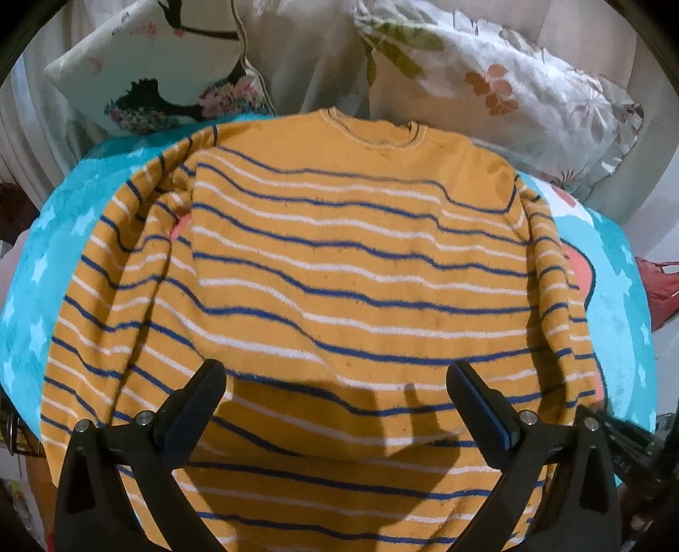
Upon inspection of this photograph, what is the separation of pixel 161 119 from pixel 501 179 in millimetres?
497

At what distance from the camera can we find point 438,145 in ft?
0.954

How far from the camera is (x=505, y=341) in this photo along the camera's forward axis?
0.181 m

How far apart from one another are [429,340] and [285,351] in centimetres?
10.2

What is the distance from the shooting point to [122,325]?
15.9cm

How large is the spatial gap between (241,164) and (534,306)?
0.314m

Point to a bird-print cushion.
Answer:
(170, 81)

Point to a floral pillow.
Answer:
[509, 85]

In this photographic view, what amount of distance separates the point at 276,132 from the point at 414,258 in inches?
8.83

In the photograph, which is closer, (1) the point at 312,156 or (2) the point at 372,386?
(2) the point at 372,386

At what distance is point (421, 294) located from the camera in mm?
195

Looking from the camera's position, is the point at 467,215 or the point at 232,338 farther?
the point at 467,215

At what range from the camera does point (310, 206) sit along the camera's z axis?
0.711ft

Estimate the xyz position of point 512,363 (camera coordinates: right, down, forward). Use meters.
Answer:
(0.144, 0.065, 0.171)

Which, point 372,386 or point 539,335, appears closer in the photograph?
point 372,386

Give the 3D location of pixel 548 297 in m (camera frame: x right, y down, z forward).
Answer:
(0.185, 0.011, 0.172)

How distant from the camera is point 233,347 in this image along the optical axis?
0.532 ft

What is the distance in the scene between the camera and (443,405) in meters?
0.155

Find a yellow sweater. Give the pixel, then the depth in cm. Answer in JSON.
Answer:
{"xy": [340, 263], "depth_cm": 20.1}

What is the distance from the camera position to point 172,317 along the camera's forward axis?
167mm
